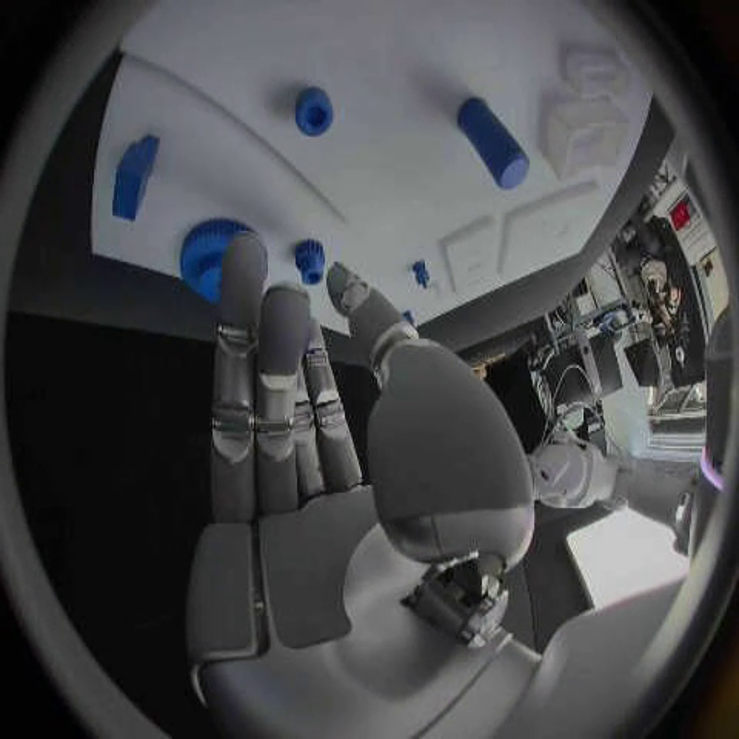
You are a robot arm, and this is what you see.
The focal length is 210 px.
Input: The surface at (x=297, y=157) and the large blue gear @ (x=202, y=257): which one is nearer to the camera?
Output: That's the surface at (x=297, y=157).
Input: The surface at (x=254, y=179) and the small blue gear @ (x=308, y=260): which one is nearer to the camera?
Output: That's the surface at (x=254, y=179).
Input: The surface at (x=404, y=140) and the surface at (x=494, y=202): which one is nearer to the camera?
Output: That's the surface at (x=404, y=140).
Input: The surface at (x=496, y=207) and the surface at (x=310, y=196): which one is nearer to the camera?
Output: That's the surface at (x=310, y=196).
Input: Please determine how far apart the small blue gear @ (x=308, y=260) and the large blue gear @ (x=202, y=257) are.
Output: Somewhere around 7.0 cm.
